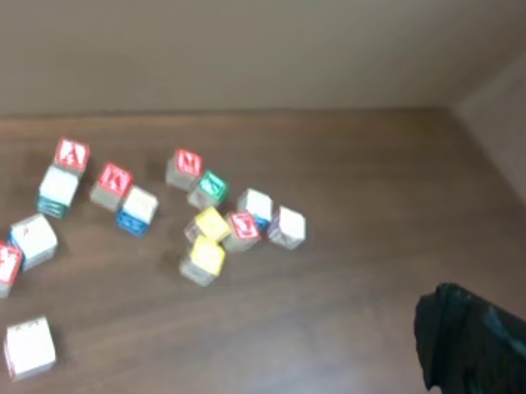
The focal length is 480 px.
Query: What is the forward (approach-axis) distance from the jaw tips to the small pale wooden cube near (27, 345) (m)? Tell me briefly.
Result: Approximately 0.185 m.
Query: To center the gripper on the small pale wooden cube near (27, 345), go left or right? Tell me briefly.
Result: Left.
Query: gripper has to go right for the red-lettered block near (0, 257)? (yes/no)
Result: No
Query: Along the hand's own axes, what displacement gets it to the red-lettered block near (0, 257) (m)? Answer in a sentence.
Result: The gripper should go 0.162 m left, 0.187 m down and 0.239 m forward.
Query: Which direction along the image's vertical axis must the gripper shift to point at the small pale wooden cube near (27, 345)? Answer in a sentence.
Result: Nudge it down.
